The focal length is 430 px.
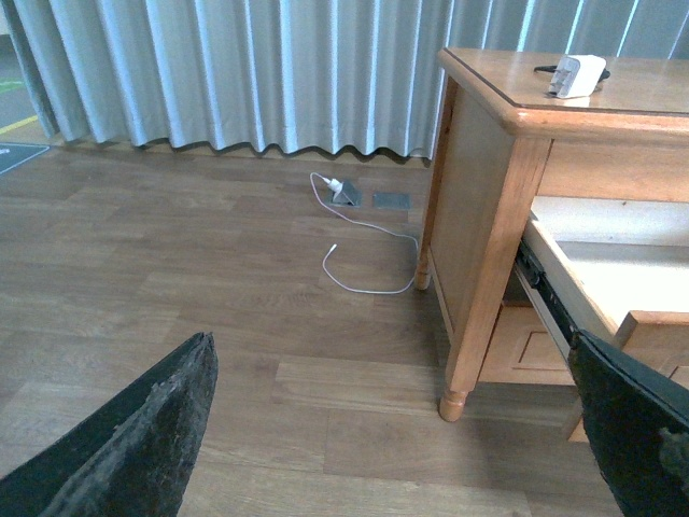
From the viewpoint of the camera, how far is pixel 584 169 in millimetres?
441

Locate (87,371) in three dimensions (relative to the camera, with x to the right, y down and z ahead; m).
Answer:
(-0.474, 0.197, 0.786)

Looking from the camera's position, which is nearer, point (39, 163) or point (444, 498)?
point (444, 498)

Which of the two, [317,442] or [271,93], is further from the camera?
[271,93]

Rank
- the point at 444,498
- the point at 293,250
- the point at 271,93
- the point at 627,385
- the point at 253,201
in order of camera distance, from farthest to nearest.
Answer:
1. the point at 271,93
2. the point at 253,201
3. the point at 293,250
4. the point at 444,498
5. the point at 627,385

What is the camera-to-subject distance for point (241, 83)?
1.556 meters

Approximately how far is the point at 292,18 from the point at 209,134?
1.733 feet

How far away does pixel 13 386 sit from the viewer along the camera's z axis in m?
0.751

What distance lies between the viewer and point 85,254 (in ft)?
3.575

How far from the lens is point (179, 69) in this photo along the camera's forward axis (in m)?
1.527

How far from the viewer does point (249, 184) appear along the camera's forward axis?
58.73 inches

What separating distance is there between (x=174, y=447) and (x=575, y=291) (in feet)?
1.281

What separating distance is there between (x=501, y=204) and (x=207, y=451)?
1.816ft

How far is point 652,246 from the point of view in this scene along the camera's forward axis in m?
0.590

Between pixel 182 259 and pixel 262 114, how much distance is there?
0.765 metres

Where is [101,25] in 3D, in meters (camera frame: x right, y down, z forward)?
(-0.818, -0.806, 1.434)

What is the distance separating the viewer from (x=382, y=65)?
4.968ft

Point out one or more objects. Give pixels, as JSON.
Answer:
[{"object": "long white cable", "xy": [368, 291]}]
